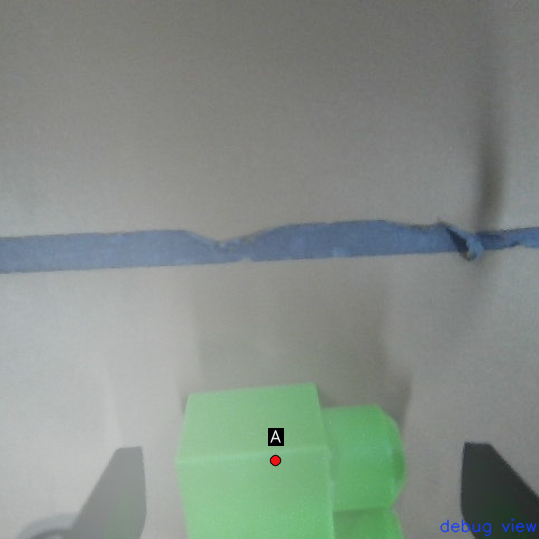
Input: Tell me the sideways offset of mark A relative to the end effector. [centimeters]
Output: left: 0.8 cm
